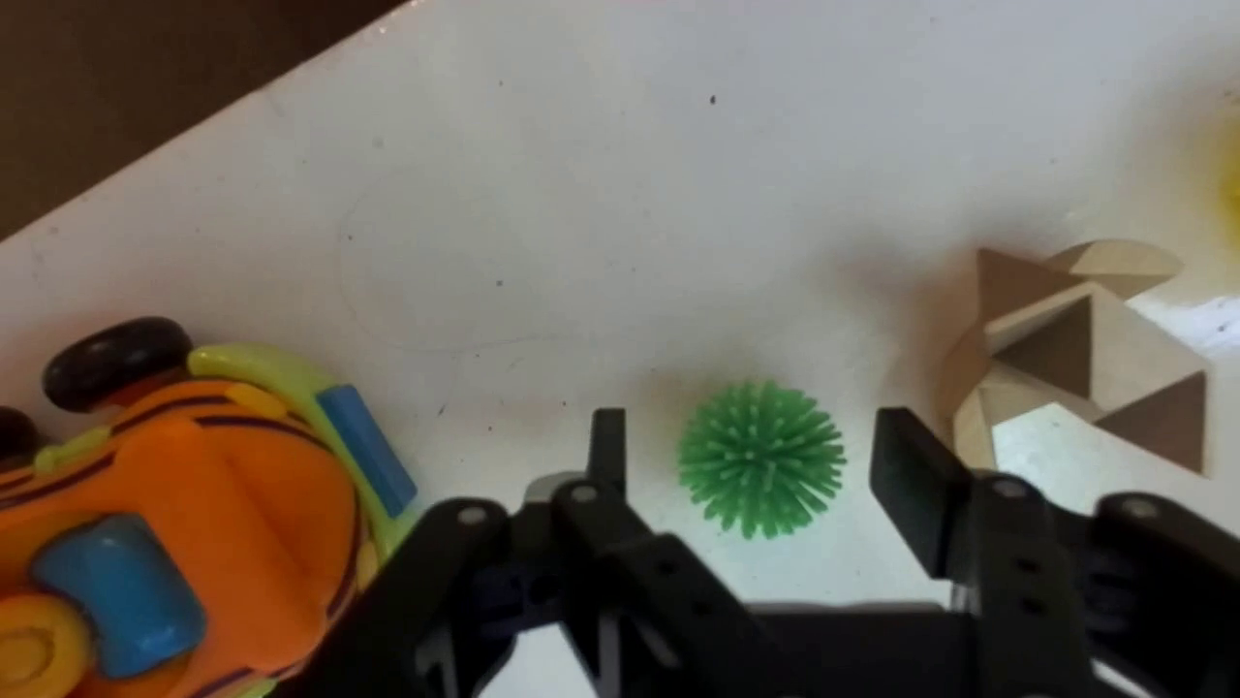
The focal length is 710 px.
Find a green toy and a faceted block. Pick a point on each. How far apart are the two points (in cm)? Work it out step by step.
Green toy: pixel (761, 459), depth ≈ 16.3 cm
Faceted block: pixel (1141, 351), depth ≈ 15.1 cm
Difference in the image plane ≈ 8.2 cm
Depth difference = 16.3 - 15.1 = 1.2 cm
Straight-line distance = √(difference in the image plane² + depth difference²) = √(8.2² + 1.2²) = 8.3 cm
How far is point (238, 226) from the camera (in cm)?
17.6
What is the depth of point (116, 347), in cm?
15.3
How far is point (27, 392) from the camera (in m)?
0.176
